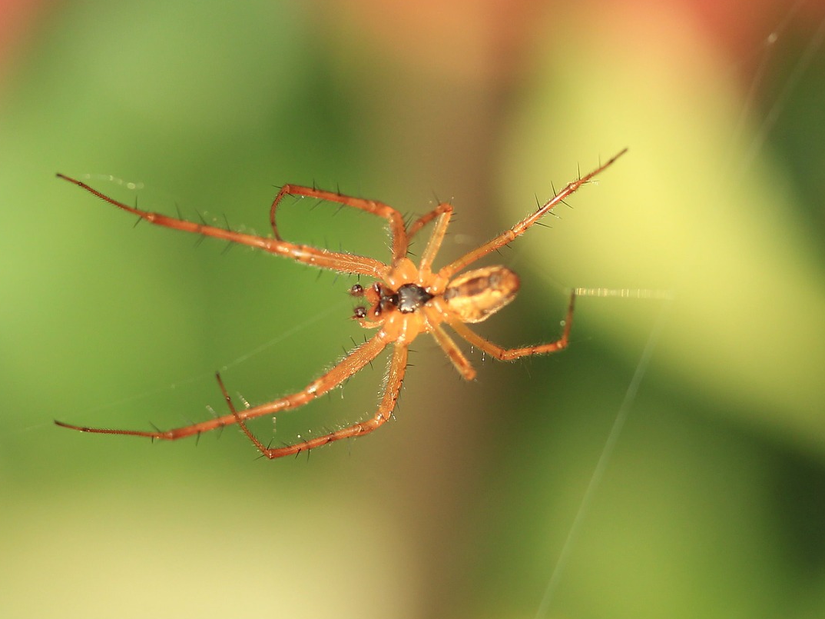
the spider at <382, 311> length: 1 in
